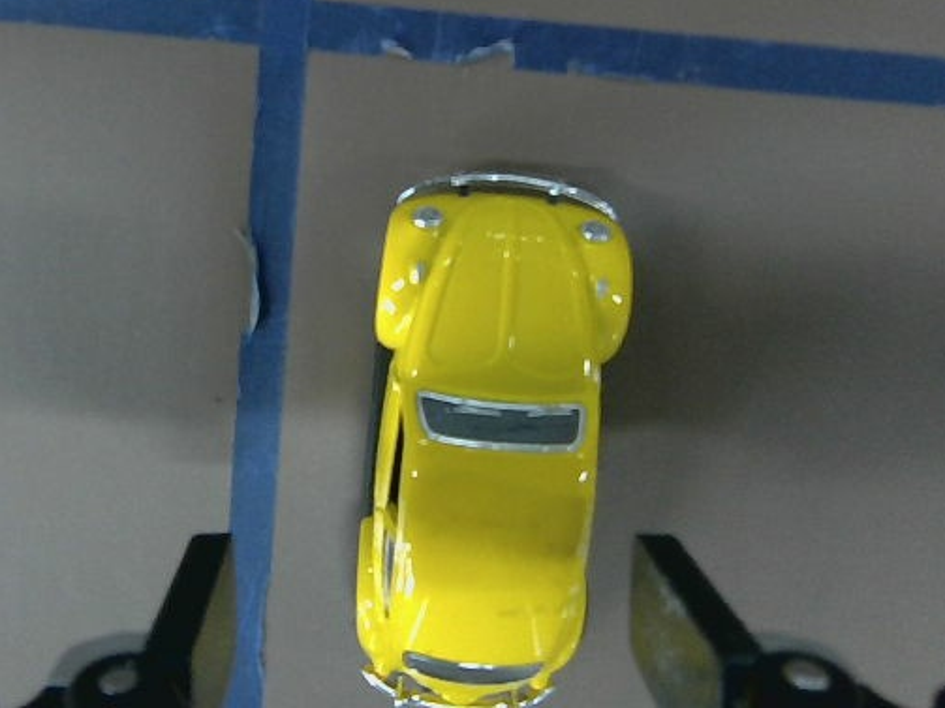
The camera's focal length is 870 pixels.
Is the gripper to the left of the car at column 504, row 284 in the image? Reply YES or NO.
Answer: YES
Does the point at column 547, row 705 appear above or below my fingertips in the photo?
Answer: below
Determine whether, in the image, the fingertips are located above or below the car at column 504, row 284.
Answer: below
